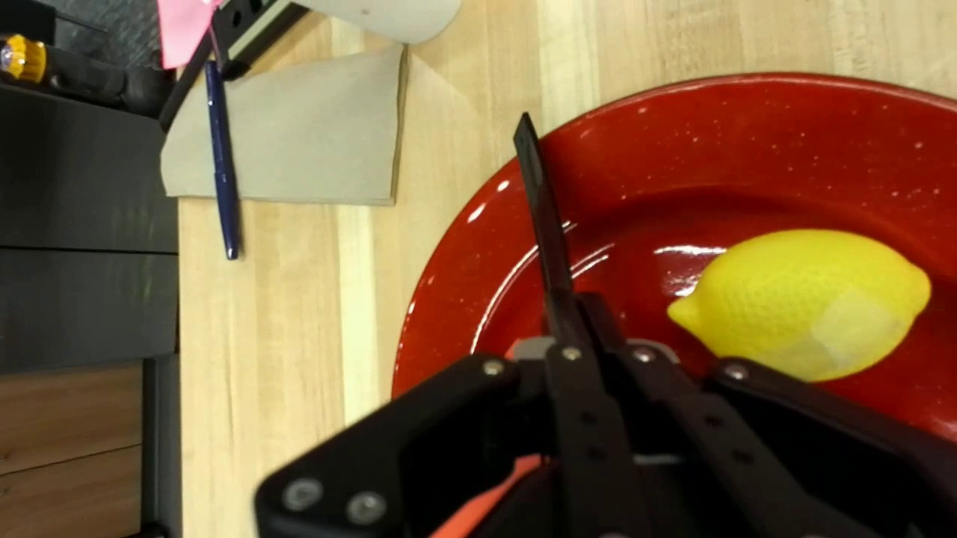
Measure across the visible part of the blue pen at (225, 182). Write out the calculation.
Actual span ≈ 14.2 cm
Edges: (212, 60), (234, 259)
Span in pixels = √((234 - 212)² + (259 - 60)²) = 200 px
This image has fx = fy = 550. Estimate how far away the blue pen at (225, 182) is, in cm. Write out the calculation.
Depth = focal length × actual span / span in pixels = 550 × 14.2 / 200 = 39.0 cm
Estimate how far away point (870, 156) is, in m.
0.161
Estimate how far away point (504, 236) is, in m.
0.221
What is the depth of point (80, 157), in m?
2.016
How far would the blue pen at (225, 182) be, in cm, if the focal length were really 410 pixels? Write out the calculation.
Depth = focal length × actual span / span in pixels = 410 × 14.2 / 200 = 29.1 cm
